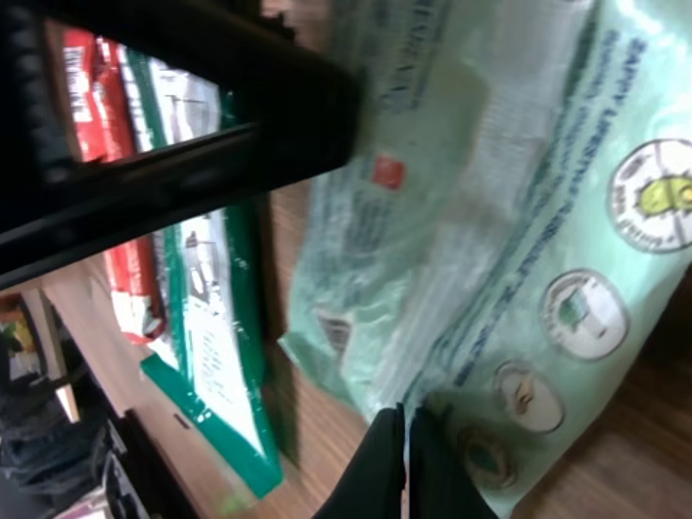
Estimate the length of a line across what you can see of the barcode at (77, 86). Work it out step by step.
Actual span ≈ 3.1 cm
Endpoints: (73, 48), (82, 121)
Apparent span = √((82 - 73)² + (121 - 48)²) = 74 px
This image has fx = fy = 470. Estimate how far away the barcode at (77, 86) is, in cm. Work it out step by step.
Depth = focal length · actual span / apparent span = 470 · 3.1 / 74 = 19.7 cm
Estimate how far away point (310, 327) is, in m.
0.123
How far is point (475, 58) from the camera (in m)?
0.074
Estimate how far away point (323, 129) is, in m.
0.094
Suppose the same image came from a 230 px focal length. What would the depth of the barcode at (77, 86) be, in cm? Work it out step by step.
Depth = focal length · actual span / apparent span = 230 · 3.1 / 74 = 9.6 cm
